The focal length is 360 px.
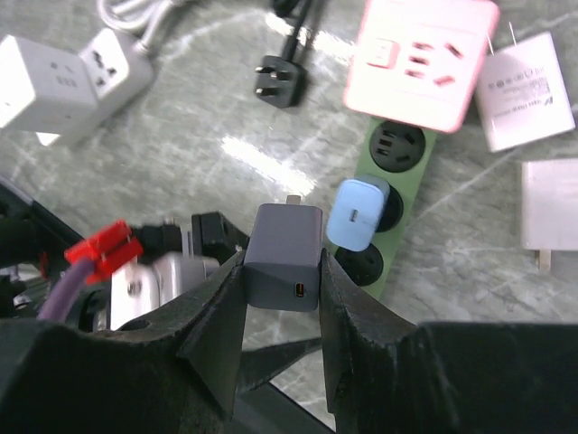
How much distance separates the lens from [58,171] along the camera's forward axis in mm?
434

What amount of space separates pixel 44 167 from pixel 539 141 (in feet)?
1.717

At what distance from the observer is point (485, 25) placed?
6.23 inches

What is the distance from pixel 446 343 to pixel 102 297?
229 mm

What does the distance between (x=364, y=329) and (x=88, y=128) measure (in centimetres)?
41.3

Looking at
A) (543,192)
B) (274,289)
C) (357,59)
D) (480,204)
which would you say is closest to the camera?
(274,289)

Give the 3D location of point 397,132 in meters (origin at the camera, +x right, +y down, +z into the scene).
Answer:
(0.068, -0.055, 0.237)

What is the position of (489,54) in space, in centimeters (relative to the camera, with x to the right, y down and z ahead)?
(12.9, -10.6, 23.4)

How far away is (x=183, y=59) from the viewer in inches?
13.03

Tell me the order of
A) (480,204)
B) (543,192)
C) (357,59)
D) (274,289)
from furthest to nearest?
(480,204)
(543,192)
(357,59)
(274,289)

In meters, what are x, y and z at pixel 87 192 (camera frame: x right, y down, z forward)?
(-0.248, -0.027, 0.420)

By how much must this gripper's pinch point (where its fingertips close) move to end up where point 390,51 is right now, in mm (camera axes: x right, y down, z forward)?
(53, -100, 26)

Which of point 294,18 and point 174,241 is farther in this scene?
point 294,18

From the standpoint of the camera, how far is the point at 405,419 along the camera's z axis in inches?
1.64

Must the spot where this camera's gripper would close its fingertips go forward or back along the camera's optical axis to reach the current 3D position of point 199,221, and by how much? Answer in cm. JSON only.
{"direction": "forward", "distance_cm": 5.9}

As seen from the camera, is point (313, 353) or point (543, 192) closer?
point (543, 192)

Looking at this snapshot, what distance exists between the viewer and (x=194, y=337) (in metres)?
0.075

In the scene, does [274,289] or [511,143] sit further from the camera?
[511,143]

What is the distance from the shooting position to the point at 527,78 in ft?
0.681

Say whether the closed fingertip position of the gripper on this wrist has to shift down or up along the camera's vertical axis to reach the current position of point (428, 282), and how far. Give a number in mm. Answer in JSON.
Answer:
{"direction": "down", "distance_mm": 35}

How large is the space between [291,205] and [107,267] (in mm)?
75

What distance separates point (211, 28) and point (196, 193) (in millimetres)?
151

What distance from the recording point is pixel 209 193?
0.347m

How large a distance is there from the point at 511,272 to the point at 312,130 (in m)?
0.185

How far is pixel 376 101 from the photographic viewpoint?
0.183 m

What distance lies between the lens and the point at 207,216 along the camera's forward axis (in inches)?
8.32

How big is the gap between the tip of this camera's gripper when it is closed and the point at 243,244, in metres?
0.092
